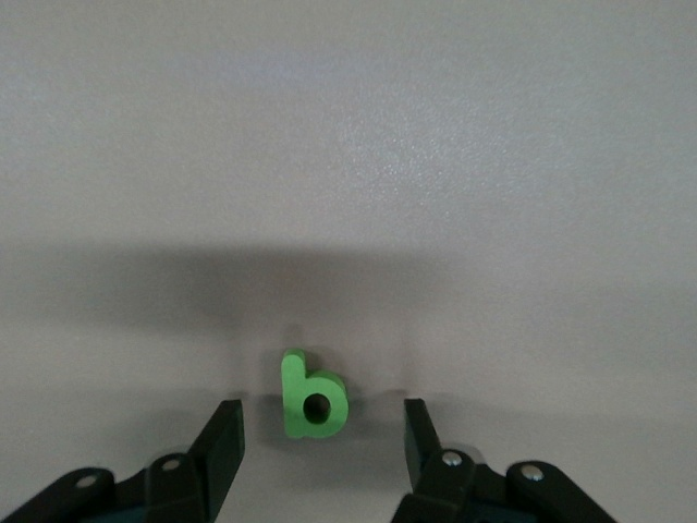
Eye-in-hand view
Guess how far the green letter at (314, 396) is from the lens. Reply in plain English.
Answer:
Close to 160 mm.
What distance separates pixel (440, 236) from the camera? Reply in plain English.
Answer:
I'd estimate 156 mm.
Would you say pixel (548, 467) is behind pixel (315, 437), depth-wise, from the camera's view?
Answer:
no
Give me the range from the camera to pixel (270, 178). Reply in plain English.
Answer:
The depth is 153 mm.
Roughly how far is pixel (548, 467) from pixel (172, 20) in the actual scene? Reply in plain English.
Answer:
About 181 mm, straight-line.
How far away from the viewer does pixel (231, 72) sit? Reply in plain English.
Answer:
Roughly 149 mm from the viewpoint.
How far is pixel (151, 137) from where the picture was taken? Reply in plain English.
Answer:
I'd estimate 151 mm.
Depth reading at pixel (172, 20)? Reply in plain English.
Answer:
Close to 146 mm.
